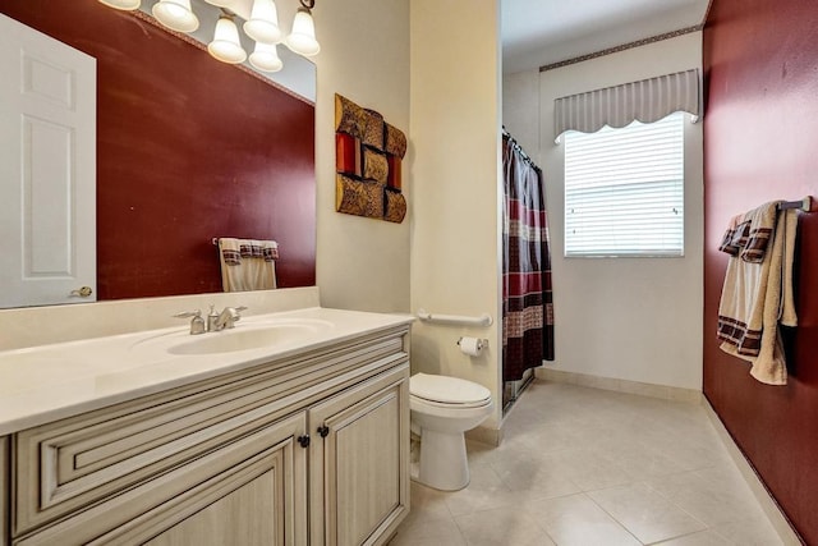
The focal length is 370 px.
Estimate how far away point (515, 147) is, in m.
2.338
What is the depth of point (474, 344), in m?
2.073
